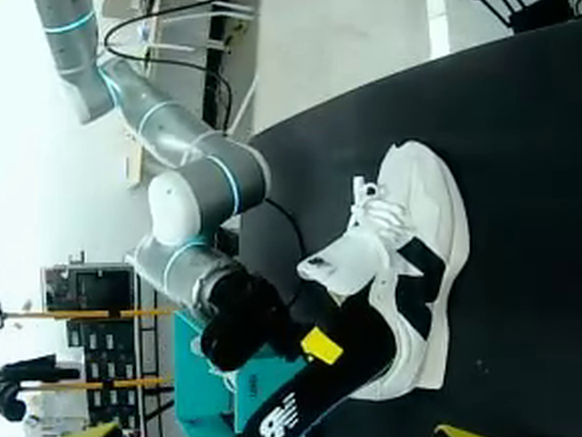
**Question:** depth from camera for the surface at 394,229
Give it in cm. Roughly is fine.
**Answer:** The surface at 394,229 sits about 43 centimeters away.

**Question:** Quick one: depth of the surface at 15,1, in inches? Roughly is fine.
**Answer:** 107 inches, roughly.

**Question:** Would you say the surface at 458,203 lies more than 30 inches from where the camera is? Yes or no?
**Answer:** No.

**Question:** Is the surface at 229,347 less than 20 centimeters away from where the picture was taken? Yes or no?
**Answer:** No.

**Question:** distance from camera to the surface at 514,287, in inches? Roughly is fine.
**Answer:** Its depth is about 15 inches.

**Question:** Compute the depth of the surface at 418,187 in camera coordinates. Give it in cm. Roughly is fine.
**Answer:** Somewhere near 44 centimeters.

